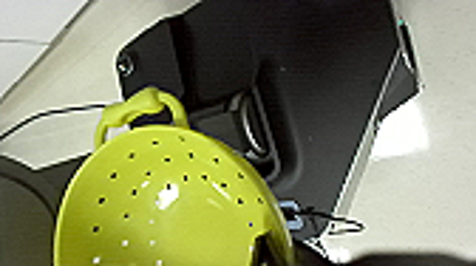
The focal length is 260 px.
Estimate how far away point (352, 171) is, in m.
0.406
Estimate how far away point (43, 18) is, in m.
0.989
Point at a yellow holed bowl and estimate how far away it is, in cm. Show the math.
Position in the image: (191, 210)
Edges: (66, 195), (270, 195)
Size in the image = 270 − 66 = 204 px
Actual size ≈ 11.0 cm
Distance from the camera = focal length × actual size ÷ size in the image = 260 × 11.0 ÷ 204 = 14.0 cm
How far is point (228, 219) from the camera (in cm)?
15.0
